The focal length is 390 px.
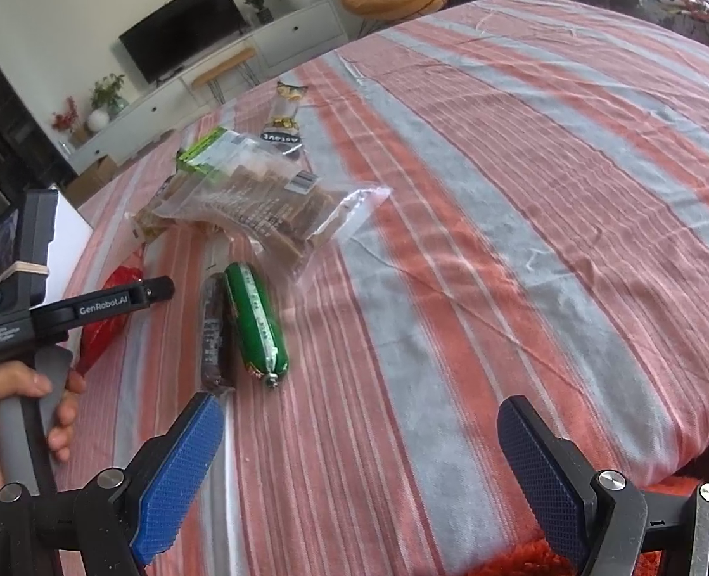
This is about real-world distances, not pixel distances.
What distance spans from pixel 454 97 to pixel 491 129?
0.079 meters

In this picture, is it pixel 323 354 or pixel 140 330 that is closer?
pixel 323 354

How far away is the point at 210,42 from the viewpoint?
2.369m

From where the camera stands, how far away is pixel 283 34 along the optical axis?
7.697ft

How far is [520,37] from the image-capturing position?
39.5 centimetres

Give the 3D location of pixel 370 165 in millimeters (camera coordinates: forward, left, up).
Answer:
(305, -13, 99)

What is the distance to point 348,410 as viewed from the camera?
0.581ft

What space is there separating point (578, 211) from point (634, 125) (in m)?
0.119

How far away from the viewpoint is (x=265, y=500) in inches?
6.32

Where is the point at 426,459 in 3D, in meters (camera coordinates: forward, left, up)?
(0.149, -0.030, -0.071)

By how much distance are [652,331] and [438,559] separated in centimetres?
13.5

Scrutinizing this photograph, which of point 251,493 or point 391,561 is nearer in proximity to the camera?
point 391,561

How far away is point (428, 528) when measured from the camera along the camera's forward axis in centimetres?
12.9

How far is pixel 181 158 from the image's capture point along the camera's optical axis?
30.1 cm

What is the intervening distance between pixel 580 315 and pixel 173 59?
3183 millimetres

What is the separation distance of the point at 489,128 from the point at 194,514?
1.086ft

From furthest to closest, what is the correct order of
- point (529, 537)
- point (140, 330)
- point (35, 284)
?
point (140, 330), point (35, 284), point (529, 537)

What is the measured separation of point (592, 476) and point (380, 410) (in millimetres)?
112

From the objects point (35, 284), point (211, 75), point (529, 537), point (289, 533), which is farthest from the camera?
point (211, 75)

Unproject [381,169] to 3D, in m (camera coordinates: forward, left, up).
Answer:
(0.296, -0.021, 0.093)

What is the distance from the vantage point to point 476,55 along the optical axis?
39.1 centimetres

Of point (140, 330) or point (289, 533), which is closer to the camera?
point (289, 533)

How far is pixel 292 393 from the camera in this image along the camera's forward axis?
194 mm
